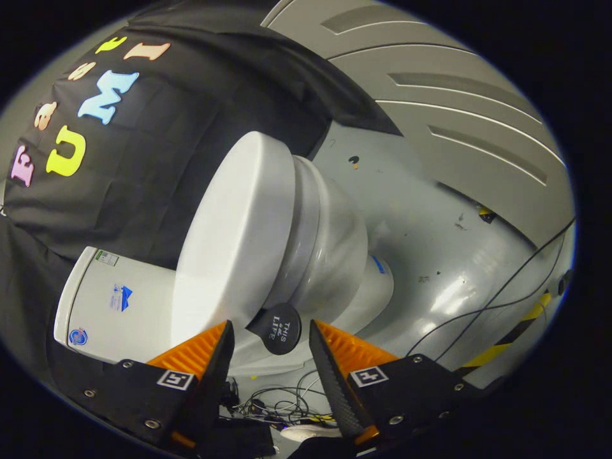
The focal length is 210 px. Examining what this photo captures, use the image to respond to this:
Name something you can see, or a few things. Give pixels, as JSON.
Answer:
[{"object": "closed lid", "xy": [233, 248]}]

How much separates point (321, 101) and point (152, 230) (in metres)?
1.137

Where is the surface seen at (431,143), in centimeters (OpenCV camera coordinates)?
(25.2, -19.1, 31.6)

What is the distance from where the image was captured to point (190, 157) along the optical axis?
30.87 inches

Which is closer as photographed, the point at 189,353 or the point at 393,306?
the point at 189,353

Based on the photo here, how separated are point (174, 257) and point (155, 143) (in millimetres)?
683

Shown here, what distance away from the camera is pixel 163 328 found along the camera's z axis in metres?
0.305

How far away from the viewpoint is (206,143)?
78.3cm

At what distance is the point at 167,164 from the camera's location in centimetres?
75.1

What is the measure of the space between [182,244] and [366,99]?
1.209 metres

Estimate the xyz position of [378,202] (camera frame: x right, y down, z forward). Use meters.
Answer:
(0.248, -0.106, 0.678)

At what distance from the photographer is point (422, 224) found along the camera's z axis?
0.533 meters

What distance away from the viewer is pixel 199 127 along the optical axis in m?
0.735

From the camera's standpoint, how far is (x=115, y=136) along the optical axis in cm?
56.5

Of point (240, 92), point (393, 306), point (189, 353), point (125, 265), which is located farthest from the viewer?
point (240, 92)

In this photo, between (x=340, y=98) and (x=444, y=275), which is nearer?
(x=444, y=275)

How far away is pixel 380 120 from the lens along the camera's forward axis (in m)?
0.778

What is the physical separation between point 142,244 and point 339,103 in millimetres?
1282
